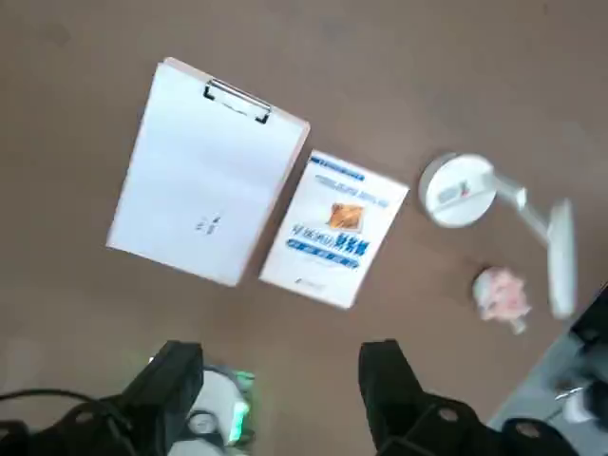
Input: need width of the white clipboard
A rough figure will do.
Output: 22 cm
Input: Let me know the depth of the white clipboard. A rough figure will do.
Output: 55 cm
